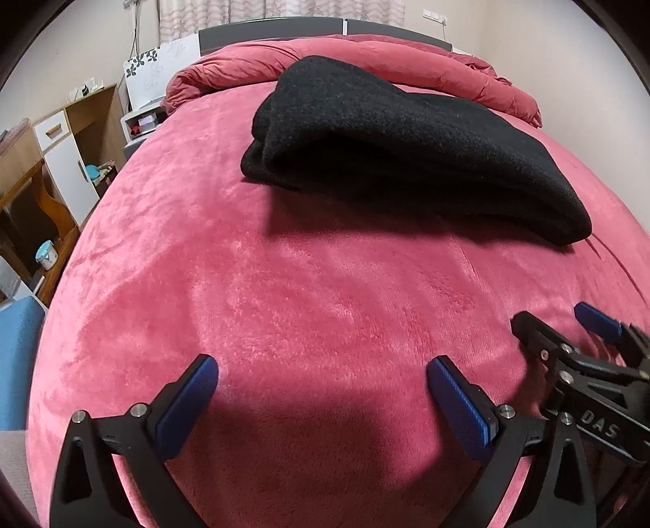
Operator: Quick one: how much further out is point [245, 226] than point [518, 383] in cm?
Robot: 6.1 cm
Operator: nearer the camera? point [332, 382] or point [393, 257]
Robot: Point [332, 382]
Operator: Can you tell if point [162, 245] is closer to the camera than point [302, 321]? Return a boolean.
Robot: False
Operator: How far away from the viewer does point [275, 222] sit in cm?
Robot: 15.3 cm
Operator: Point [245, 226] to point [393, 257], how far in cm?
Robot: 9.3 cm
